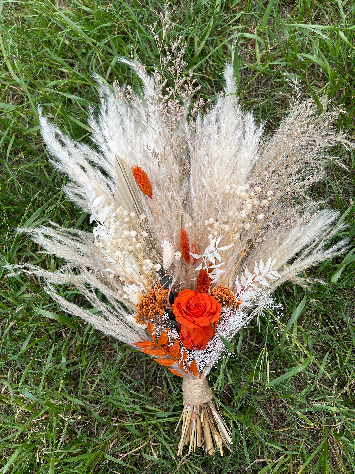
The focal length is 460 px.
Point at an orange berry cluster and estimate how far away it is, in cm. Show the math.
Location: (151, 305)
Edge pixels: (137, 322), (166, 288)
Apparent span = sqrt((166 - 137)**2 + (322 - 288)**2) = 45 px
Real span ~ 4.9 cm
Depth = focal length * real span / apparent span = 460 * 4.9 / 45 = 50.1 cm
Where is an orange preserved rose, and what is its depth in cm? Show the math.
Location: (196, 317)
Edge pixels: (192, 289), (198, 350)
Apparent span = sqrt((198 - 192)**2 + (350 - 289)**2) = 61 px
Real span ~ 6.3 cm
Depth = focal length * real span / apparent span = 460 * 6.3 / 61 = 47.5 cm
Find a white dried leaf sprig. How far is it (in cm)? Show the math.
Location: (97, 209)
Edge pixels: (90, 184), (95, 237)
Apparent span = sqrt((95 - 90)**2 + (237 - 184)**2) = 53 px
Real span ~ 5.9 cm
Depth = focal length * real span / apparent span = 460 * 5.9 / 53 = 51.2 cm
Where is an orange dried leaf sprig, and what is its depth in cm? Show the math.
Location: (166, 351)
Edge pixels: (146, 328), (197, 374)
Apparent span = sqrt((197 - 146)**2 + (374 - 328)**2) = 69 px
Real span ~ 7.8 cm
Depth = focal length * real span / apparent span = 460 * 7.8 / 69 = 52.0 cm
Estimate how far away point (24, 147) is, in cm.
70.6
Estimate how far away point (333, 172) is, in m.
0.67
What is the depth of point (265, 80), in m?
0.69
